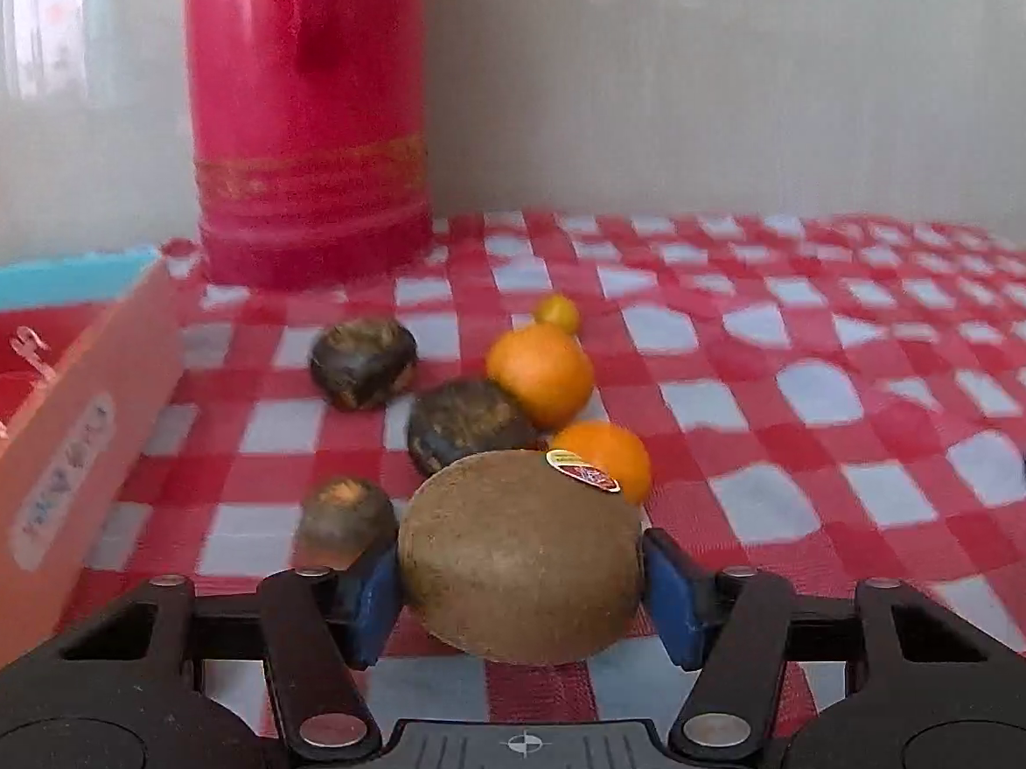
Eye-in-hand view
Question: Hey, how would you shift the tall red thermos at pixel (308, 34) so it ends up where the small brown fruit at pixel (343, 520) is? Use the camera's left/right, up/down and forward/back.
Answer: right 5.3 cm, down 20.1 cm, back 9.5 cm

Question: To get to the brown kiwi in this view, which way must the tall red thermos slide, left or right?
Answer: right

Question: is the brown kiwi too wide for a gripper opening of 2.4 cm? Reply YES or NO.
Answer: YES

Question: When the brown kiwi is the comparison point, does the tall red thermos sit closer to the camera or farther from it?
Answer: farther

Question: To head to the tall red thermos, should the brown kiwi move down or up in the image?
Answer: up

